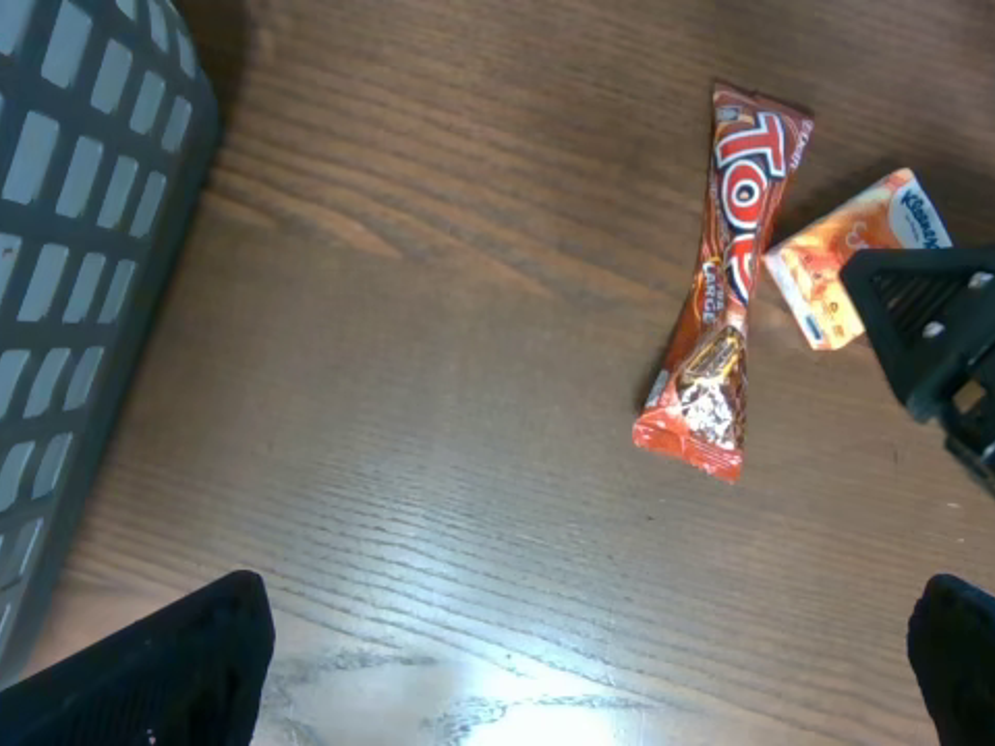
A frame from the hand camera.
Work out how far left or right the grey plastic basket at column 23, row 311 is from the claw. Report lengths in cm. 18.0 cm to the left
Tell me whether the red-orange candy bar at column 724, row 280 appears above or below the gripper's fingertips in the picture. above
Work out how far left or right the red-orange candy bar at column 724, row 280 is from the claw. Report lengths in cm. 6.3 cm to the right
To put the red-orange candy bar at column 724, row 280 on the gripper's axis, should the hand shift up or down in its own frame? down
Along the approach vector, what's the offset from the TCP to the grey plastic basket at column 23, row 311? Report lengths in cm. 12.9 cm
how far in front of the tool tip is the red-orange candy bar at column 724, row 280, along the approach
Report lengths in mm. 225 mm
